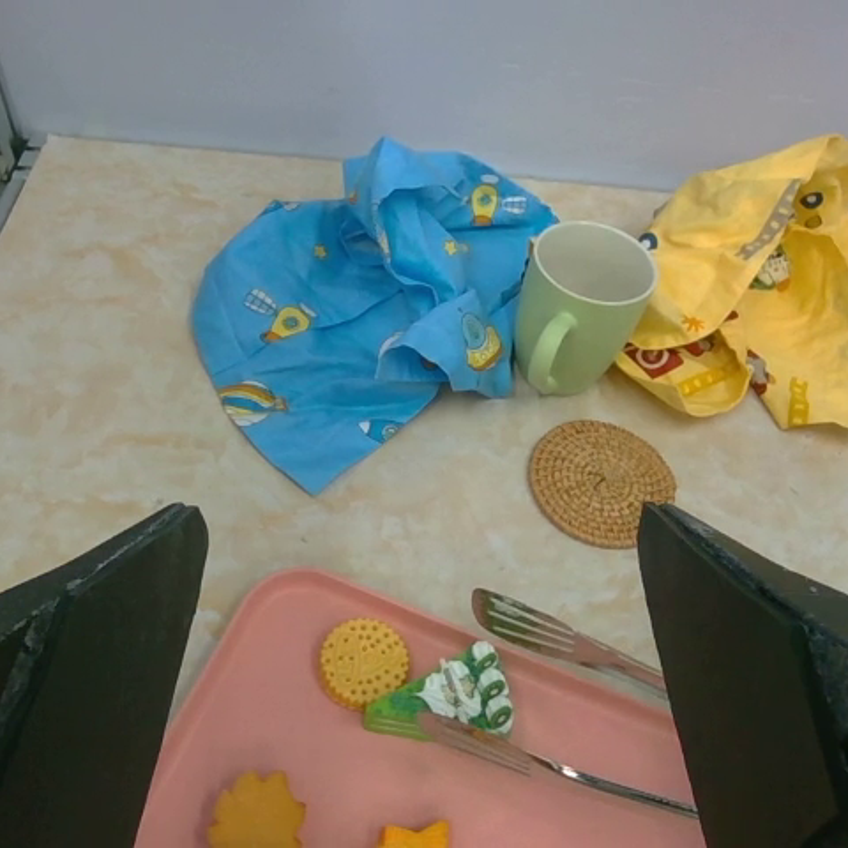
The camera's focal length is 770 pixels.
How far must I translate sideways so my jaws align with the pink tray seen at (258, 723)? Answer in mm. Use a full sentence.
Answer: The left-right offset of the pink tray with respect to the end effector is 80 mm left.
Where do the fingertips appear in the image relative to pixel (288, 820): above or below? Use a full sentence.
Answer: The fingertips appear above pixel (288, 820) in the image.
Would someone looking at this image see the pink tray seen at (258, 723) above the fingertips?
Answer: No.
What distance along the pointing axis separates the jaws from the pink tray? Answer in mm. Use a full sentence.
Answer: The forward distance from the fingertips along the gripper's axis to the pink tray is 50 mm.
